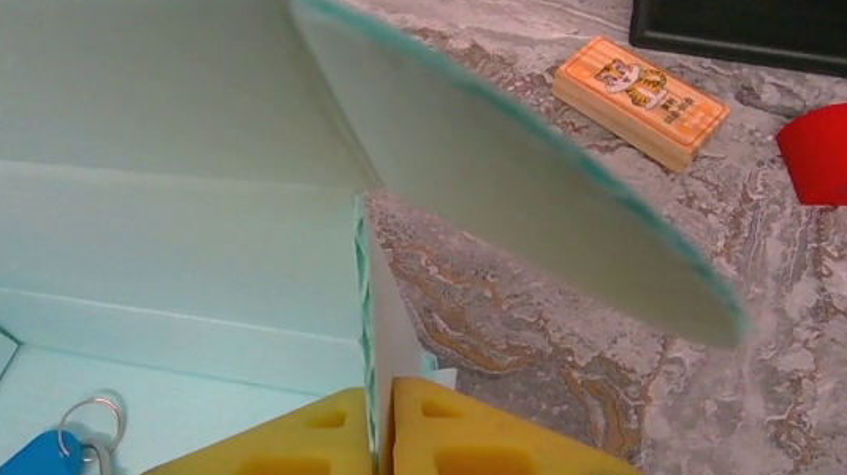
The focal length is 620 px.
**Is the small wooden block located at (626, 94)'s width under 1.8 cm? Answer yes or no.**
No.

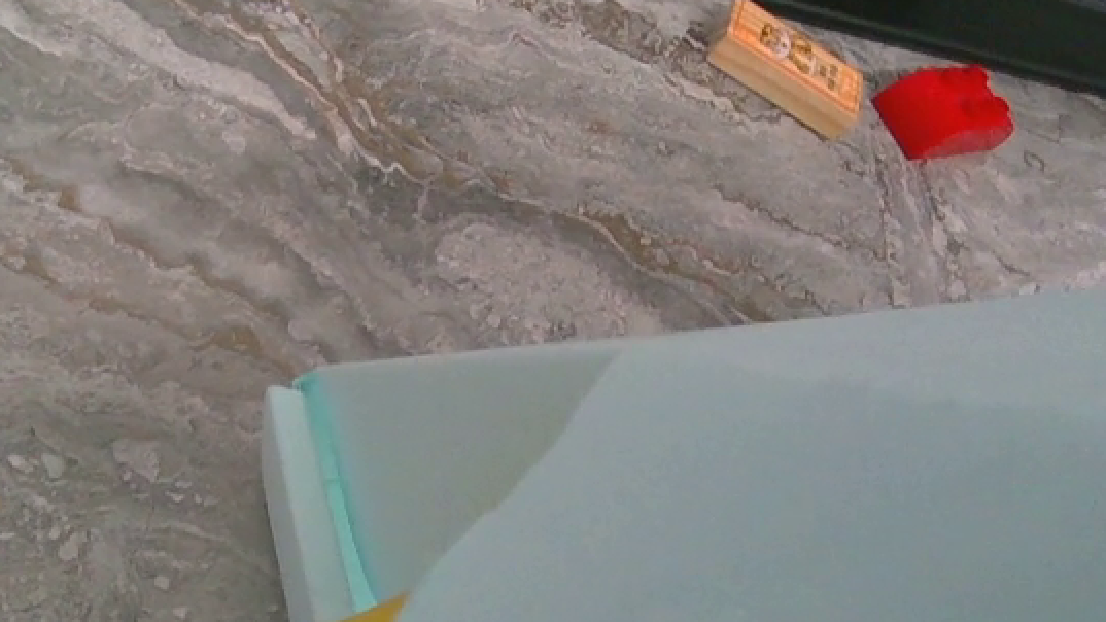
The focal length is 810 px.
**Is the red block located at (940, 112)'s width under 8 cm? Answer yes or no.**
Yes.

